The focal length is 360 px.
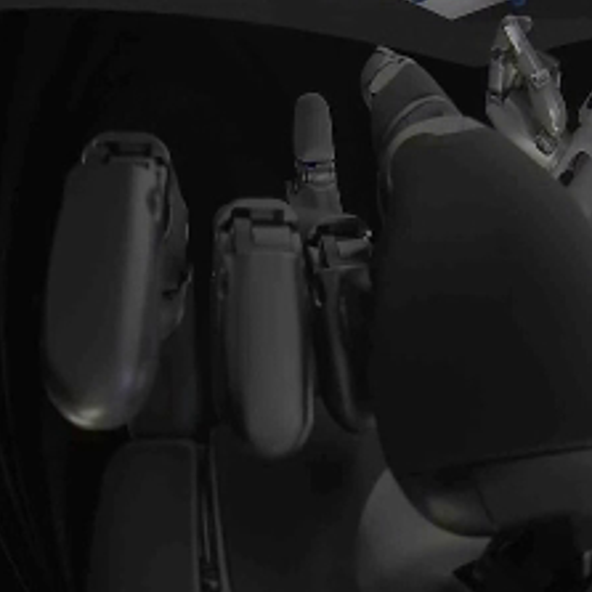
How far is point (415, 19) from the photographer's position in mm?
378

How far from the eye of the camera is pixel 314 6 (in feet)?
1.046

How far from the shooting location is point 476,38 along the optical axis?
1.561ft

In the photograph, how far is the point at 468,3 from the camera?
320 millimetres

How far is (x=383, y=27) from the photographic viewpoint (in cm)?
40.1

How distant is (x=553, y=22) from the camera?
0.398 meters
